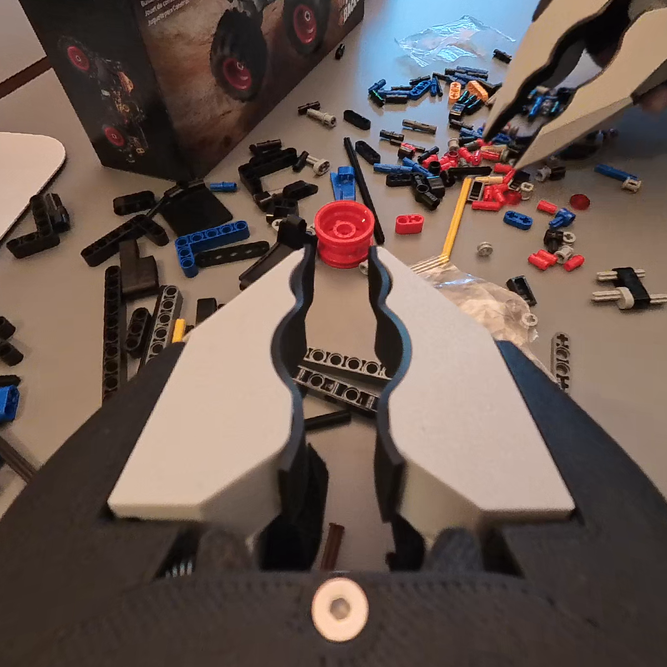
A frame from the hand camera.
Q: Estimate how far from the lens the red wheel hub at [344, 232] is. In metres, please. Roughly is fine.
A: 0.23m
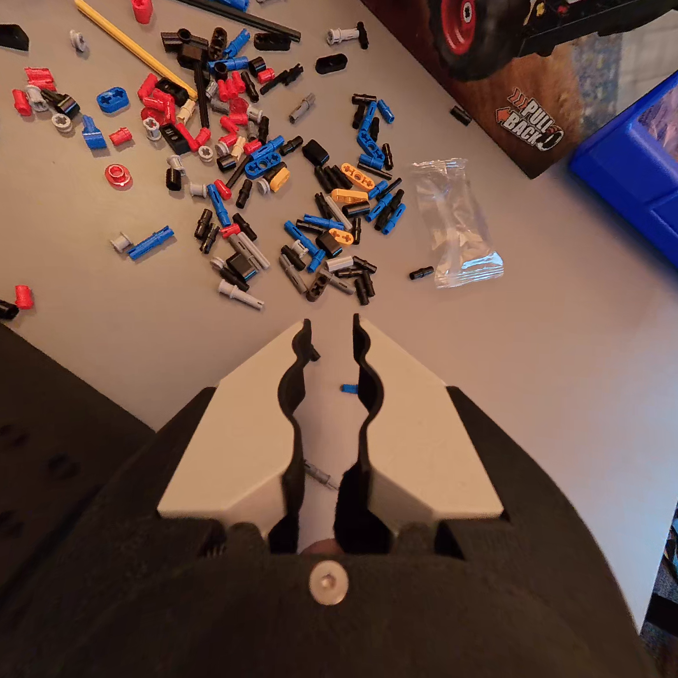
Q: Estimate how far from the lens the grey pin at [320, 476] is. In metres, please. Roughly is fine.
A: 0.17m
